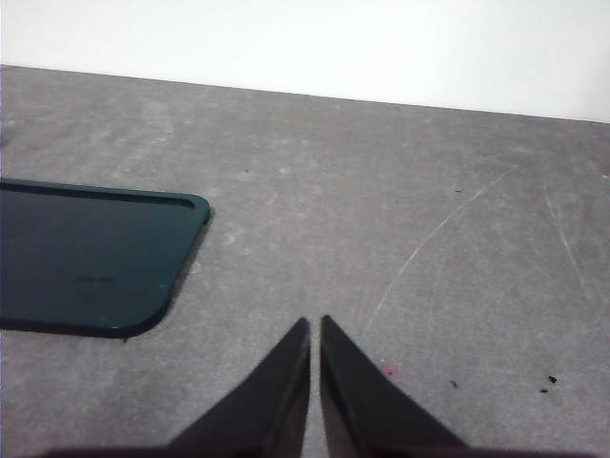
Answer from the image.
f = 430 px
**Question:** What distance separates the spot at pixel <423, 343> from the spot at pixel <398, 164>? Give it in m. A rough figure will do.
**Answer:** 0.27

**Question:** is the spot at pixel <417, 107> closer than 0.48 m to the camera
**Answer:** no

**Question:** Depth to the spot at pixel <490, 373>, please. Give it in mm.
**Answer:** 259

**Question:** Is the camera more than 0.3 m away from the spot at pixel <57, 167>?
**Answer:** yes

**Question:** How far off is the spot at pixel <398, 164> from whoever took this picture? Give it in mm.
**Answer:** 498

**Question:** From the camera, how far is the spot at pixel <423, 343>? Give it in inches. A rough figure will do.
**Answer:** 11

